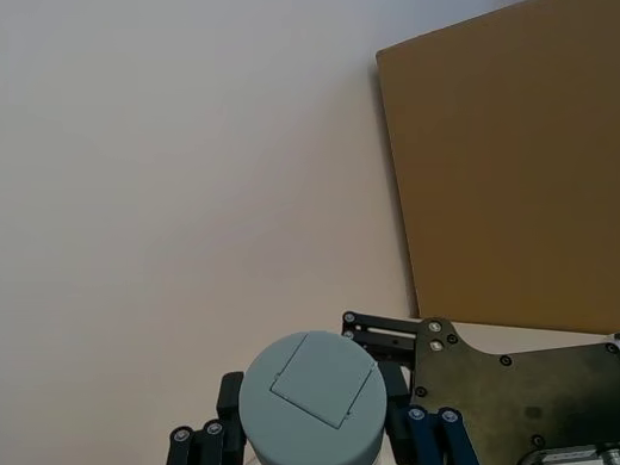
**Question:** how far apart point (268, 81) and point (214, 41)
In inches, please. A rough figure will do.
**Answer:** 4

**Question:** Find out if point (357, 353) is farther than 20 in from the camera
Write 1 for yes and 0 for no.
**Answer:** 0

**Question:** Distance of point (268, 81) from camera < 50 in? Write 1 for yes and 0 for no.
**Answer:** 1

